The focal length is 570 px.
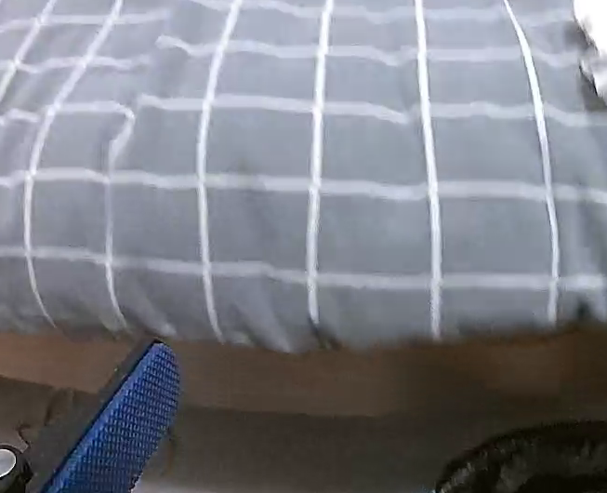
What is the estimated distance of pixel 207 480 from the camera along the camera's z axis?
67.7cm

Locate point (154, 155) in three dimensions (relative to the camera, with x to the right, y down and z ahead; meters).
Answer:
(-0.066, -0.038, 0.245)

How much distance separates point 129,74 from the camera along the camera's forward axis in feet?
0.889

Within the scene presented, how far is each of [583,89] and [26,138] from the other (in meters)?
0.271

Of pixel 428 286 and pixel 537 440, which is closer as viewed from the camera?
pixel 428 286

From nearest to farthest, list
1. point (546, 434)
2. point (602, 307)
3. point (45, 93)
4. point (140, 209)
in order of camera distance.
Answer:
point (602, 307)
point (140, 209)
point (45, 93)
point (546, 434)

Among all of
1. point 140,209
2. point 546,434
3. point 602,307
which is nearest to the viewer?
point 602,307

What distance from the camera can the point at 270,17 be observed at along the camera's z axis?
0.906ft

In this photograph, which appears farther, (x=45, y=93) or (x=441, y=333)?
(x=45, y=93)

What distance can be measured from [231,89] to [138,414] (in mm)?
179

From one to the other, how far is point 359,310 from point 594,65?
143mm

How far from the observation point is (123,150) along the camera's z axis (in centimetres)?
25.0

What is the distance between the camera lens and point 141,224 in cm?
24.4

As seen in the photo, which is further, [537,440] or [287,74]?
[537,440]

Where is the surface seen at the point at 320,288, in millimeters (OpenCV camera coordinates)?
(7, 17, 231)

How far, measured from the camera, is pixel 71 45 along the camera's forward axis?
0.974 feet

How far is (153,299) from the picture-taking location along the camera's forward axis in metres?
0.252

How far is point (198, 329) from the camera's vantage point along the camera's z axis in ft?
0.844

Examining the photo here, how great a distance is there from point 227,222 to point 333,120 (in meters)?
0.062

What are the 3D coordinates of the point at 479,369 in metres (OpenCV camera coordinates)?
(0.101, 0.074, 0.322)

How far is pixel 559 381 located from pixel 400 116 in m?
0.219

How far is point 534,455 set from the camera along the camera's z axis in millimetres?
423

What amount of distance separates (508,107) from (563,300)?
0.086 m
